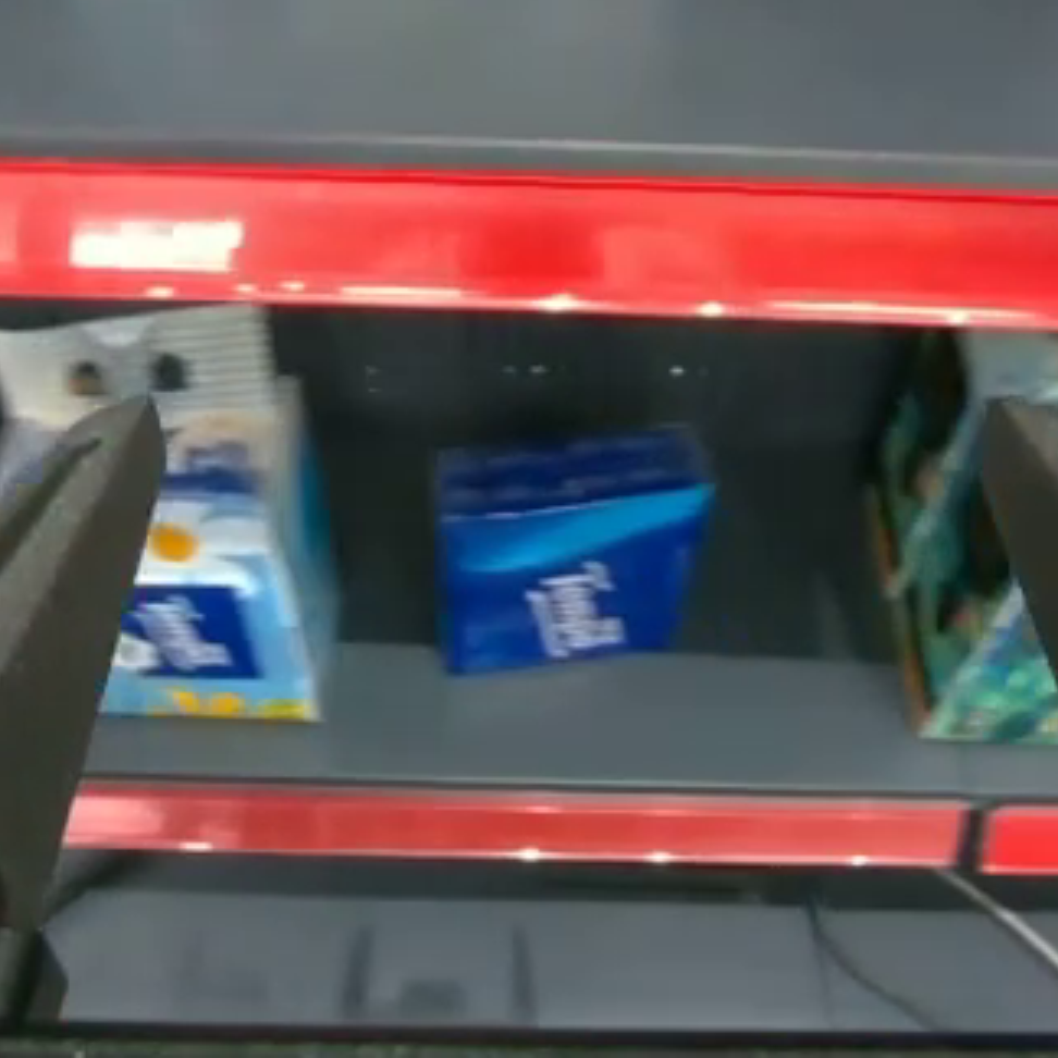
Input: Can you tell whether the blue pack @ 569,520 is broader than 20 centimetres?
[A] No [B] Yes
Output: A
Input: the depth at the blue pack @ 569,520?
[A] 20.6 centimetres [B] 34.3 centimetres [C] 12.4 centimetres [D] 57.1 centimetres
Output: D
